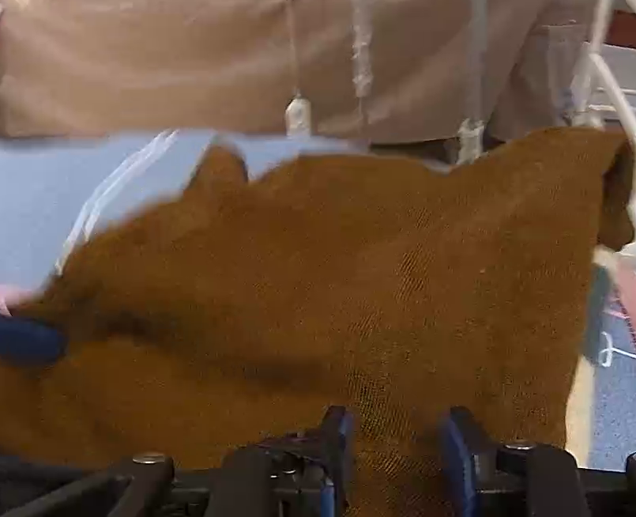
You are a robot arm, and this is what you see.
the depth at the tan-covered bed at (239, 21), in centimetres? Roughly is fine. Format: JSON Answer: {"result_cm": 106}
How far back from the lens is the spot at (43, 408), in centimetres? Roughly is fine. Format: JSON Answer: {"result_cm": 20}
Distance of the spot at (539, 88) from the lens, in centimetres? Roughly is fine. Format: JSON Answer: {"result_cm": 120}
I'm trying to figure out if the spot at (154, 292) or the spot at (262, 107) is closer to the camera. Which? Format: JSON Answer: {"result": "spot at (154, 292)"}
